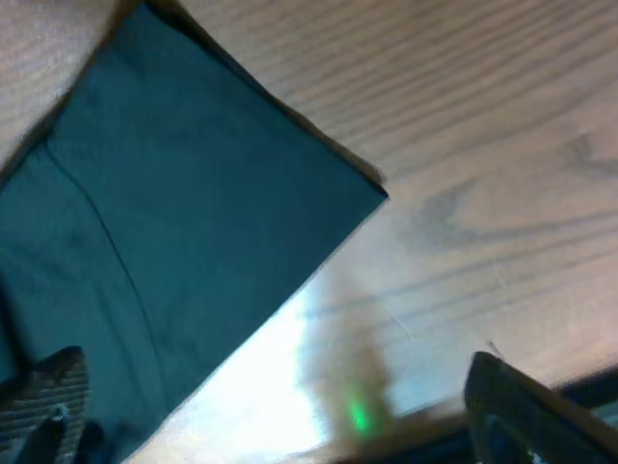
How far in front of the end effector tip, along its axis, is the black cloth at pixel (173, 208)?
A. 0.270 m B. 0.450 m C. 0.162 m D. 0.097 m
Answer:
D
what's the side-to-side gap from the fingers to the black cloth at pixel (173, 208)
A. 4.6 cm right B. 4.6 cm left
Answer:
B
